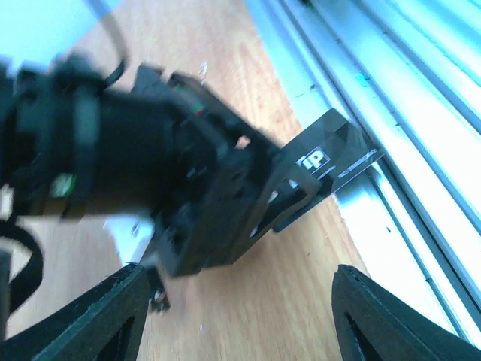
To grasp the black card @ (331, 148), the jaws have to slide right.
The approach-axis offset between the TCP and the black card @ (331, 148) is 107 millimeters.
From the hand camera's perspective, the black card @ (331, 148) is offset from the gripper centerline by 7 millimeters up.
